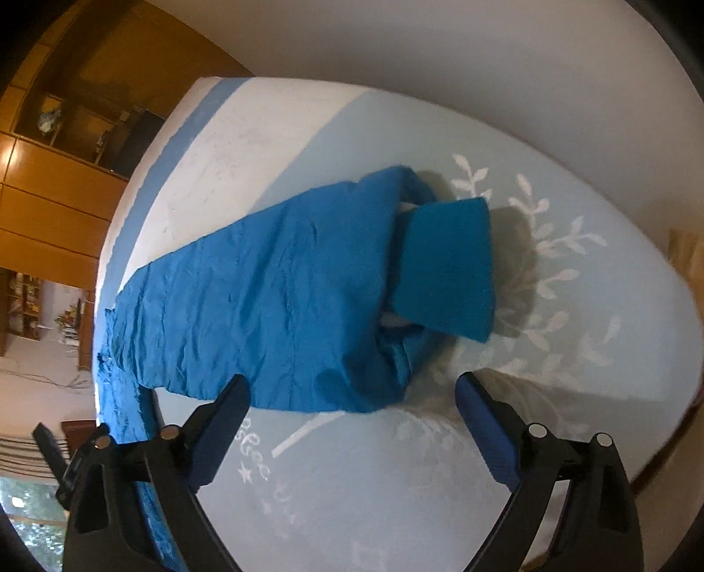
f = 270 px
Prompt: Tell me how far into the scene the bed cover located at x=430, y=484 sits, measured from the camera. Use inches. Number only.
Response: 3.9

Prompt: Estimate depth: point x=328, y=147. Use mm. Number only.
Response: 172

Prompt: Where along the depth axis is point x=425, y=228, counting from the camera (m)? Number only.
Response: 0.099

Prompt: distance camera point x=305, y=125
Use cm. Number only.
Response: 19.3

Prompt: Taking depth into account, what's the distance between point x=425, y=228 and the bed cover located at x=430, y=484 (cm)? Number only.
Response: 11.3

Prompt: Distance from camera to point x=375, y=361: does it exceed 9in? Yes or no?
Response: no

